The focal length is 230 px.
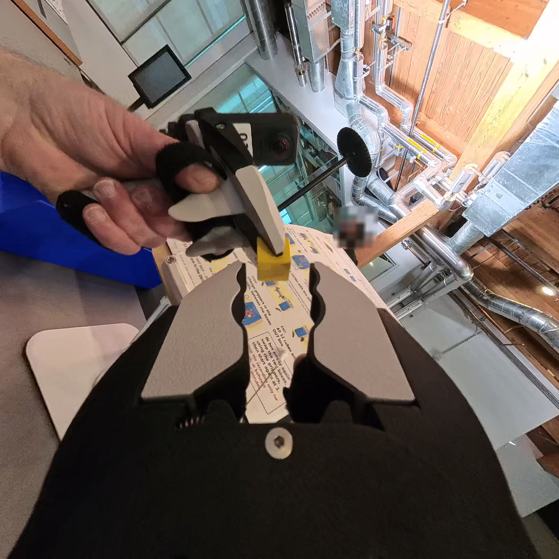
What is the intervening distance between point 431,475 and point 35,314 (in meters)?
0.420

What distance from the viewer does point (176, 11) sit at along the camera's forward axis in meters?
3.609

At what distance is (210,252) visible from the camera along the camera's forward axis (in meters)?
0.180

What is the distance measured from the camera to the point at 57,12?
1442 millimetres

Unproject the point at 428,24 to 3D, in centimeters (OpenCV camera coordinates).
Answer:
(147.1, -251.9, 232.0)

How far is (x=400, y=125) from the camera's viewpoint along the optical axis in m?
2.875

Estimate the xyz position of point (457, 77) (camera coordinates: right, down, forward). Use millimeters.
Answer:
(1815, -2065, 2395)

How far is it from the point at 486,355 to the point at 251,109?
621.3 cm

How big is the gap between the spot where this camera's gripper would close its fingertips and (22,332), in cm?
33.1

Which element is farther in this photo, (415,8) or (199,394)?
(415,8)

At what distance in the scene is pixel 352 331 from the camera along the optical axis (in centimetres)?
8.2

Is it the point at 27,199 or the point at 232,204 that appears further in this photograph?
the point at 27,199

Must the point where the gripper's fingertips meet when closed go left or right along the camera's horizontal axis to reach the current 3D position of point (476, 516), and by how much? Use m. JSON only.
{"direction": "right", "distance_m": 0.035}

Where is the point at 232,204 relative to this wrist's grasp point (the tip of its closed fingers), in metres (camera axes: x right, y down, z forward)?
(-0.029, -0.038, 0.002)

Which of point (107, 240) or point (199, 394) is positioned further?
point (107, 240)

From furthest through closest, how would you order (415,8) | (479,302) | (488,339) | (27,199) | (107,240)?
1. (488,339)
2. (479,302)
3. (415,8)
4. (27,199)
5. (107,240)

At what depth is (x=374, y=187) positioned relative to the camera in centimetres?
354.9

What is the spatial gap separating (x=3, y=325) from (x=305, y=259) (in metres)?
0.399

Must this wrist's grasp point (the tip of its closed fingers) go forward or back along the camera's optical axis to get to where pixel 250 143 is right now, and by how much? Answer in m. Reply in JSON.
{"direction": "forward", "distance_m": 0.076}

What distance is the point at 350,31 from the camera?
2434 mm

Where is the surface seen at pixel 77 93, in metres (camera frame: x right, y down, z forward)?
(-0.120, -0.111, 0.140)

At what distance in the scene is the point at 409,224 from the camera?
2.663 metres

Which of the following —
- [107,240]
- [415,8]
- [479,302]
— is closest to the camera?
[107,240]

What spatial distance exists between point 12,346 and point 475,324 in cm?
506.2

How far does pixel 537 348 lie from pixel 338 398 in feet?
16.260

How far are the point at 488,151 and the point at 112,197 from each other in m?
2.793

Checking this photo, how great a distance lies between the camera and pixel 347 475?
0.045 m
